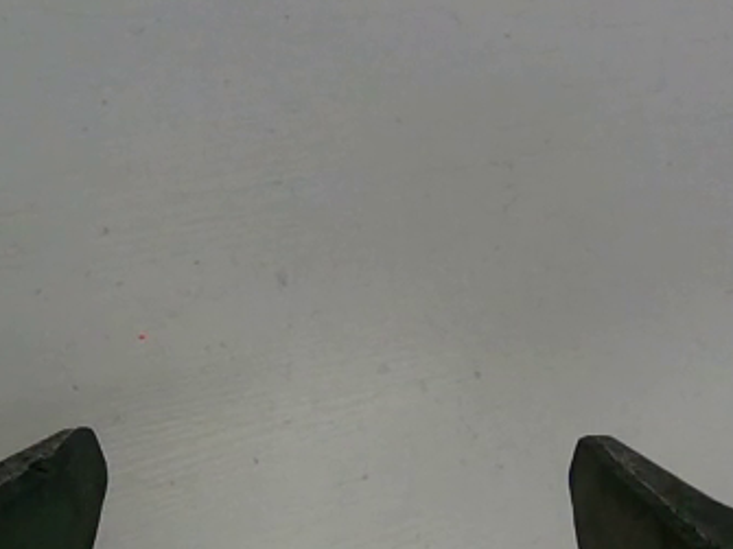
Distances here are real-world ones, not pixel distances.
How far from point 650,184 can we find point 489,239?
0.10 metres

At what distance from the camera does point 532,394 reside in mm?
360

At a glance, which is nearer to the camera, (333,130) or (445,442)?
(445,442)

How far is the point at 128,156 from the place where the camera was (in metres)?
0.34

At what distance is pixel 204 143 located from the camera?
1.153 ft

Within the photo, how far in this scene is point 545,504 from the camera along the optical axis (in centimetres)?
34.5

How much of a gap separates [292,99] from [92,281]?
4.53 inches

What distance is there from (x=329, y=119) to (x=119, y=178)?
9.2 centimetres

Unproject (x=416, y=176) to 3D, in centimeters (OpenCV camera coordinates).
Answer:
(2.2, -4.2, 37.7)

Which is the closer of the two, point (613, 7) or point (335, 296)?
point (335, 296)

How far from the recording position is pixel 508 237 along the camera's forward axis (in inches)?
14.99

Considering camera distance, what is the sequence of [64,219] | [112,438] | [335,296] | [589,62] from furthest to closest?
[589,62]
[335,296]
[64,219]
[112,438]

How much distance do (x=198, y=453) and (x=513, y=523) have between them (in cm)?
12.9

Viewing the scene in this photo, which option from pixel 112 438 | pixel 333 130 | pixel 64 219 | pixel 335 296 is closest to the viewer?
pixel 112 438

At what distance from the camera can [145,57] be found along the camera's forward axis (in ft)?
1.17

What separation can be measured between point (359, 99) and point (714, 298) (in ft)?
0.62

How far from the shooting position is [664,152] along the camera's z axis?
1.393 feet

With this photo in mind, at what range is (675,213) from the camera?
0.41 m

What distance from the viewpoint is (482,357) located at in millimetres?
358

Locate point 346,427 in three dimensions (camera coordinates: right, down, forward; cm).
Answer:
(-0.8, 6.0, 33.0)

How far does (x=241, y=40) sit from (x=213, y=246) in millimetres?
94

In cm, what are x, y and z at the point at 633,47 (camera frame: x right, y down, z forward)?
(13.3, -11.3, 44.0)

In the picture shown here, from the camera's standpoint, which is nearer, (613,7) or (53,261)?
(53,261)
